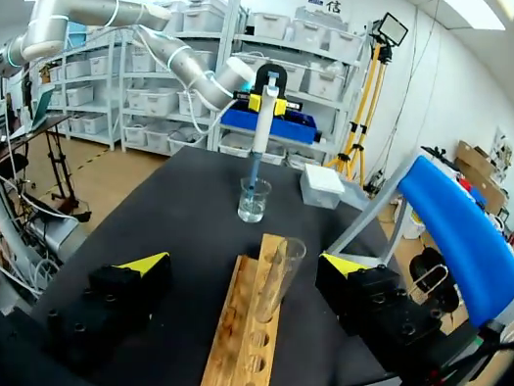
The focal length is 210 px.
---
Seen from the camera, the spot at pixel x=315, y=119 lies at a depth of 2.14 m.
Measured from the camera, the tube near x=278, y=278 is 0.15 m away.
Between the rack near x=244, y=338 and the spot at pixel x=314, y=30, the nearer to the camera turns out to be the rack near x=244, y=338.
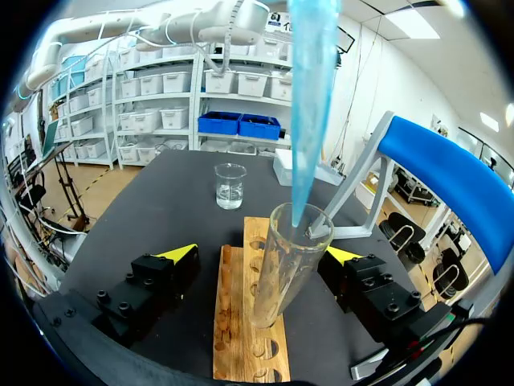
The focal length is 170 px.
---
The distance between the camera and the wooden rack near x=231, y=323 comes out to 0.16 m.
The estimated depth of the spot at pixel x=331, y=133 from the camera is 2.23 m.
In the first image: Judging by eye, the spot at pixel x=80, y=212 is 1.21 m from the camera.
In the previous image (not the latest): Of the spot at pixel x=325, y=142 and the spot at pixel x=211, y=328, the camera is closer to the spot at pixel x=211, y=328.
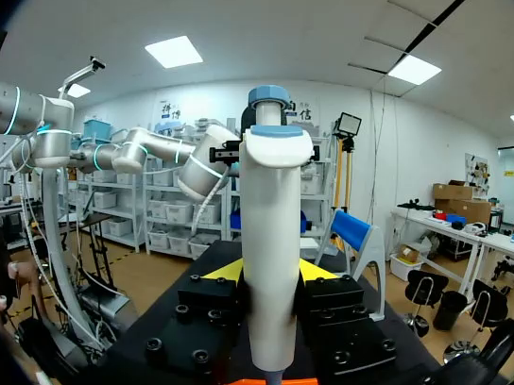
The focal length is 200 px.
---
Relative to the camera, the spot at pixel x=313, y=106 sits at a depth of 2.60 m.
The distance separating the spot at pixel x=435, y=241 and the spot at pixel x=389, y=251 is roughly 0.81 m.
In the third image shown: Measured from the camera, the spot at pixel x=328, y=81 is 2.48 m away.
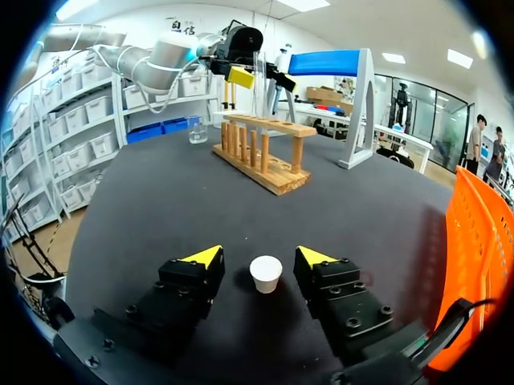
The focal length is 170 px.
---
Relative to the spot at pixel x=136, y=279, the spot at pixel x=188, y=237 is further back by 0.05 m.
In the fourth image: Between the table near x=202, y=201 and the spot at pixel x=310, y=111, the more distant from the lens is the spot at pixel x=310, y=111.
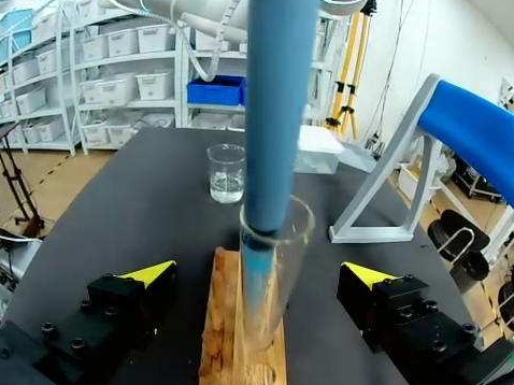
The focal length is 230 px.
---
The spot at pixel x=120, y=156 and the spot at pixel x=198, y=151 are 0.20 m apart.
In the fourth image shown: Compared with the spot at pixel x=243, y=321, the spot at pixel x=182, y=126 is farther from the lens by 1.50 m.
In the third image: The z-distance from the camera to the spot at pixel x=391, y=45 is 1.33 m.
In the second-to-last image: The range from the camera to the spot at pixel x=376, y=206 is 0.19 m.
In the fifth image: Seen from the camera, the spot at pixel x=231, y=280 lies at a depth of 0.24 m.
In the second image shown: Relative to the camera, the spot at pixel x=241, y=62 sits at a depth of 1.49 m.
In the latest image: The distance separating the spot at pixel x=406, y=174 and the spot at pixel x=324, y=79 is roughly 1.20 m.
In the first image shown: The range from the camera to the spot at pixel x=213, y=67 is 1.67 m.
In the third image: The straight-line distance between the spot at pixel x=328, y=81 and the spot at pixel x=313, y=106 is 0.51 m.
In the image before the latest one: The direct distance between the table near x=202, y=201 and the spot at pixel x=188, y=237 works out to 0.07 m.
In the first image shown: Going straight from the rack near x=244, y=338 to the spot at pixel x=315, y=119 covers 2.28 m.
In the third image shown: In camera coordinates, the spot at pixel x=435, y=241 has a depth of 2.08 m.
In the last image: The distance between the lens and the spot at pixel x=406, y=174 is 1.85 m.
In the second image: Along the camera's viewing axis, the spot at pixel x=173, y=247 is 0.25 m out.
